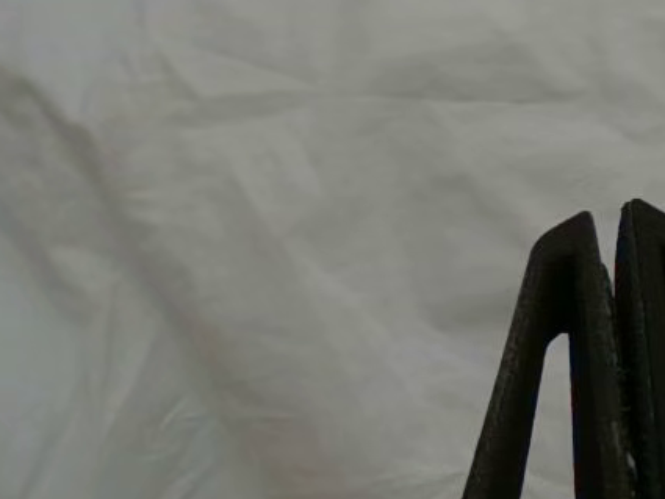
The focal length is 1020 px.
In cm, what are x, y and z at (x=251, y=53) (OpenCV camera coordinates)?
(-3.2, -8.3, 44.7)

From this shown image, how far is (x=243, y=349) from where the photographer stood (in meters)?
0.462

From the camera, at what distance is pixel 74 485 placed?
1.649 feet

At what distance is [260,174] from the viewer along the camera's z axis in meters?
0.445

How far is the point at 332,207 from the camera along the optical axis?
0.437 meters

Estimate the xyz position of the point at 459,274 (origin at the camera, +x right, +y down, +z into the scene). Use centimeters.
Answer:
(5.3, 1.0, 41.7)

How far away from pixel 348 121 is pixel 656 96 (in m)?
0.128

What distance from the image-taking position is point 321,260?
17.34 inches

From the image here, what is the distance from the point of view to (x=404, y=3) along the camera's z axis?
1.414 ft

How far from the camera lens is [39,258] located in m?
0.487

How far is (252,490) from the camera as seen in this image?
0.477 metres

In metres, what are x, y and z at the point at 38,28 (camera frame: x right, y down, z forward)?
(-0.124, -0.096, 0.476)

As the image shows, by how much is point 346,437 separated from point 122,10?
208 millimetres

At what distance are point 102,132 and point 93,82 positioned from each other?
22mm

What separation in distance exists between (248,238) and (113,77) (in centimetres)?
9.0

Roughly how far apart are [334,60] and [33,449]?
231 mm

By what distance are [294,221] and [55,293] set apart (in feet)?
0.397

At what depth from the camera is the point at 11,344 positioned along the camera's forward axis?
1.646ft

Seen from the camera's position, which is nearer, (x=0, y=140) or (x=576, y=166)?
(x=576, y=166)
